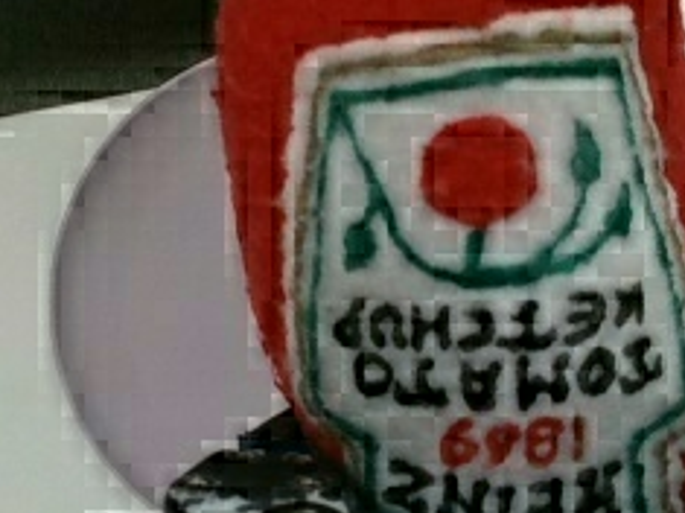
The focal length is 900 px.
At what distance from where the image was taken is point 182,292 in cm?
42.2

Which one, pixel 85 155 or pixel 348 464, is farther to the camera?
pixel 85 155

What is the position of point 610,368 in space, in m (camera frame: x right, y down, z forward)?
(0.036, 0.015, 0.123)

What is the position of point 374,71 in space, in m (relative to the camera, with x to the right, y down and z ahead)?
(0.004, -0.024, 0.118)

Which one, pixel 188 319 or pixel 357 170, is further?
pixel 188 319

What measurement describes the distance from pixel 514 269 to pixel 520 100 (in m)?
0.022

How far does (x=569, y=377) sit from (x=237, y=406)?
1.040ft

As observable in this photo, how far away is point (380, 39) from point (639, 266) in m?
0.046

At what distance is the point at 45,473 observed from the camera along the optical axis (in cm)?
42.0

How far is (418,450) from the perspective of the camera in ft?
0.390

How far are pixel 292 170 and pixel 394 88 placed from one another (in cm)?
1.7

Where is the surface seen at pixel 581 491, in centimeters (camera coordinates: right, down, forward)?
(3.2, 3.2, 12.3)

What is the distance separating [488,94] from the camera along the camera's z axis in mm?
118

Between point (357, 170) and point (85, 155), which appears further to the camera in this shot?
point (85, 155)

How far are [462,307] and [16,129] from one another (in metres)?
0.341

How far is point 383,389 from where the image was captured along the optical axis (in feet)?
0.396

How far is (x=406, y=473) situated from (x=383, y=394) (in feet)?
0.035

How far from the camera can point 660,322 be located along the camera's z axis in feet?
0.408

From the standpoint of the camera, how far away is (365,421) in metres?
0.120

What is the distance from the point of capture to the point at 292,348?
0.410 feet

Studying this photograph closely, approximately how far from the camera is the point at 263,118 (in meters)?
0.122
